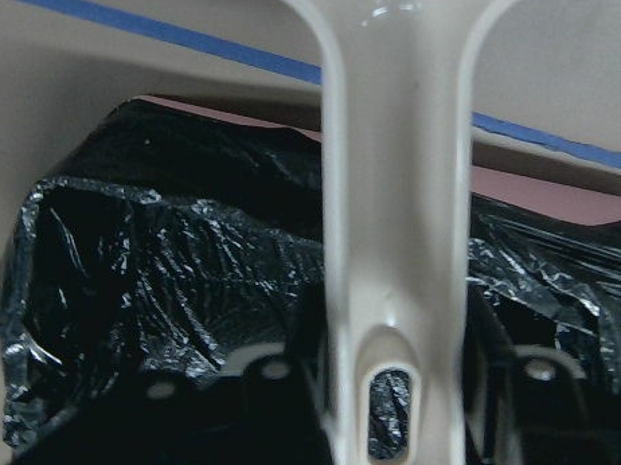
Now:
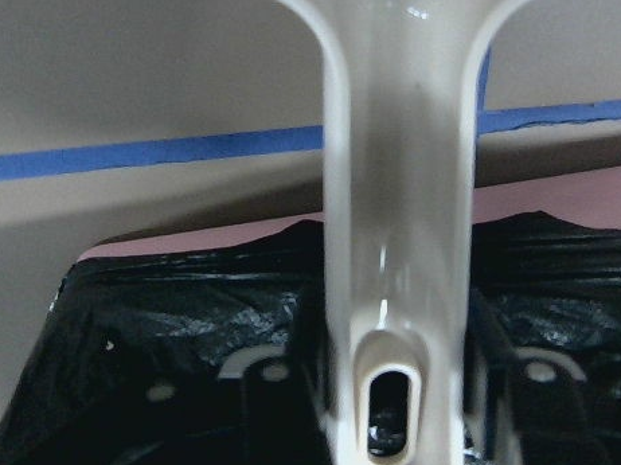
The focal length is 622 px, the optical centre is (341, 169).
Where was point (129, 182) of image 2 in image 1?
[201, 66]
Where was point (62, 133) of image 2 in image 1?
[174, 21]
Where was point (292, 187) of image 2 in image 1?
[298, 108]
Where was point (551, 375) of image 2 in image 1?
on the gripper
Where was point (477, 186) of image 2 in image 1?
hidden
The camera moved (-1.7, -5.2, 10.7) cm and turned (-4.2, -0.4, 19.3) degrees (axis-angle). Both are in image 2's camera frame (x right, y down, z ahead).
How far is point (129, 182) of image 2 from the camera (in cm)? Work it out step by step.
Same point in image 1: (201, 66)
Lens distortion: small
Corrected for the turn = (201, 66) rotated by (4.2, 0.4, -19.3) degrees = (170, 72)
Shift in y = 72 - 182 = -110 px
Pixels from centre = 72 - 169 = -97 px
Depth = (focal length · move down - pixels from centre · move ahead) / shift = (622 · (-5.2) - (-97) · 10.7) / (-110) = (-3234.4 - (-1037.9)) / (-110) = -2196.5 / (-110) = 20.0 cm
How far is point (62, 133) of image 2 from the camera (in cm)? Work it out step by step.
Same point in image 1: (174, 21)
Lens distortion: small
Corrected for the turn = (174, 21) rotated by (4.2, 0.4, -19.3) degrees = (128, 37)
Shift in y = 37 - 133 = -96 px
Pixels from centre = 37 - 169 = -132 px
Depth = (focal length · move down - pixels from centre · move ahead) / shift = (622 · (-5.2) - (-132) · 10.7) / (-96) = (-3234.4 - (-1412.4)) / (-96) = -1822 / (-96) = 19.0 cm
